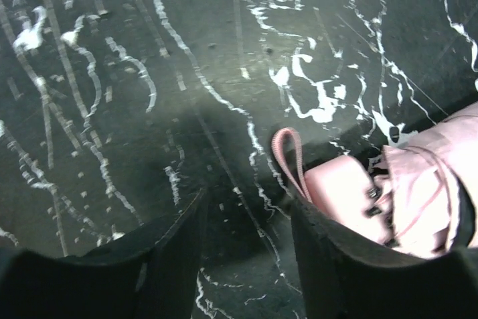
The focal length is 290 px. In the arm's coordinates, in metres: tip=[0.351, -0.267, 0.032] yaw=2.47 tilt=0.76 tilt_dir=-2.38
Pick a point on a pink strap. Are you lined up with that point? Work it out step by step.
Pink strap: pixel (286, 132)
Going straight down, the gripper lands at: (243, 192)
Gap right in the image ≈ 0.024 m
Gap up in the image ≈ 0.033 m
Image right, in the arm's axes = (cos(yaw), sin(yaw)) = (cos(2.47), sin(2.47)) = (-0.783, 0.622)
Image up, in the arm's axes = (-sin(yaw), cos(yaw)) = (-0.622, -0.783)
Move = gap right × image right + gap up × image up = 0.024 × (-0.783, 0.622) + 0.033 × (-0.622, -0.783) = (-0.039, -0.011) m
New position = tip + move = (0.351, -0.267) + (-0.039, -0.011) = (0.312, -0.278) m
Distance to move = √((-0.039)² + (-0.011)²) = 0.041 m
Lined up (within 0.02 m)? 0.041 ≥ 0.02, so no
